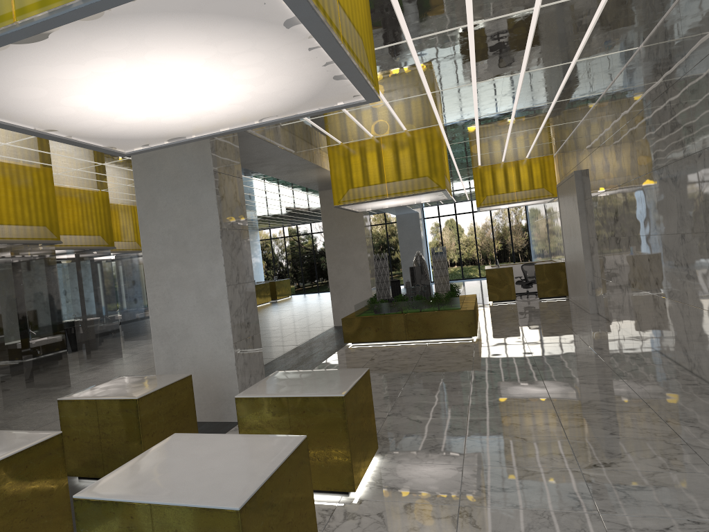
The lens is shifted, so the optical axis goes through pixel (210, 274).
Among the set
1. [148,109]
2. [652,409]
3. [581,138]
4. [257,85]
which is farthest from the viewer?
[581,138]

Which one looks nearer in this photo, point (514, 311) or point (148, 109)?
point (148, 109)

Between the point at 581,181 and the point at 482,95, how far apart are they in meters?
7.89

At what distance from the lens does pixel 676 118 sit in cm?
952

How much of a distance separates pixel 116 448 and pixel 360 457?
10.0 feet

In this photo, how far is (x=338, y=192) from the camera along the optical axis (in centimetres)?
1717

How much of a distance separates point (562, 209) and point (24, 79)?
77.0 feet

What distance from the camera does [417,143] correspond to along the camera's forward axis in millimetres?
16207

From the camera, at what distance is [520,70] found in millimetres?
11600

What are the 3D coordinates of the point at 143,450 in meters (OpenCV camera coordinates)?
(-0.86, 2.22, 7.46)

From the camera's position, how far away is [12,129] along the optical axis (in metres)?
5.44

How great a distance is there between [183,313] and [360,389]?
13.9 feet

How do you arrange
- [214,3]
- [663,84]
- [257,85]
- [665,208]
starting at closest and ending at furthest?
[214,3]
[257,85]
[663,84]
[665,208]

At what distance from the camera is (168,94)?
499cm

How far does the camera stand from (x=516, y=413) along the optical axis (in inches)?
350

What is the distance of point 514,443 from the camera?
760cm

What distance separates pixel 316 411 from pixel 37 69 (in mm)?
4437

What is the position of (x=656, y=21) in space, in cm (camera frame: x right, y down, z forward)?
(730, -415, 966)

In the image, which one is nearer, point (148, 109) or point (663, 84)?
point (148, 109)

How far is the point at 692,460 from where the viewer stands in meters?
6.43

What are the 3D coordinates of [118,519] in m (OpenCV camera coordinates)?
(-0.63, 1.66, 4.02)

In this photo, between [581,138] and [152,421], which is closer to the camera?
[152,421]

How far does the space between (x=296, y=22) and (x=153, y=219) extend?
282 inches
